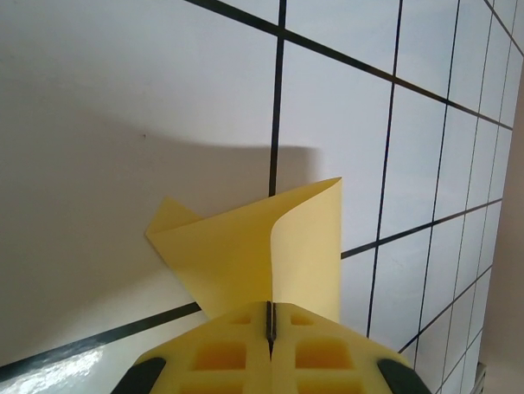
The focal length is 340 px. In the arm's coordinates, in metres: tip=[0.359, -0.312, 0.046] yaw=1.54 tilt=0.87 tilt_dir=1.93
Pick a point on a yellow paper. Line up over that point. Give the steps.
Yellow paper: at (272, 249)
Spot straight below the gripper: (205, 288)
Error right in the image ≈ 0.025 m
Error up in the image ≈ 0.009 m
Image right, in the arm's axes = (cos(yaw), sin(yaw)) = (cos(1.54), sin(1.54)) = (0.031, 1.000)
Image up, in the arm's axes = (-sin(yaw), cos(yaw)) = (-1.000, 0.031)
Move = error right × image right + error up × image up = 0.025 × (0.031, 1.000) + 0.009 × (-1.000, 0.031) = (-0.008, 0.025) m
Target = tip + move = (0.359, -0.312) + (-0.008, 0.025) = (0.351, -0.287) m
Distance to move = √((-0.008)² + 0.025²) = 0.026 m
Lined up before moving (within 0.02 m)? 0.026 ≥ 0.02, so no
